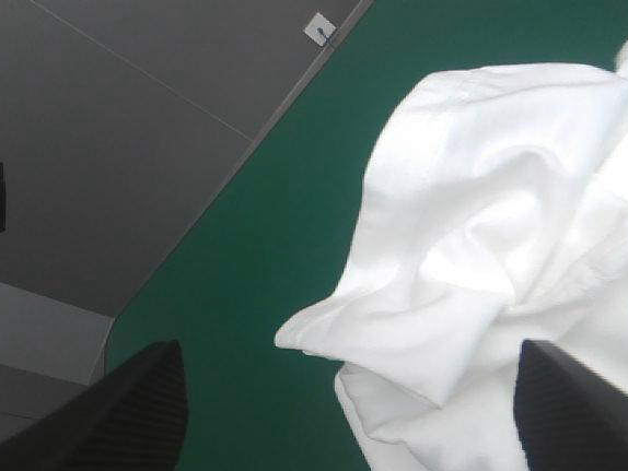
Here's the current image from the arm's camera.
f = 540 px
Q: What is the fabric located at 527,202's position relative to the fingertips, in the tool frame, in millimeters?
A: 74 to the right / 8 up / 108 forward
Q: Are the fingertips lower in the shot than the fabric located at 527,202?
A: yes
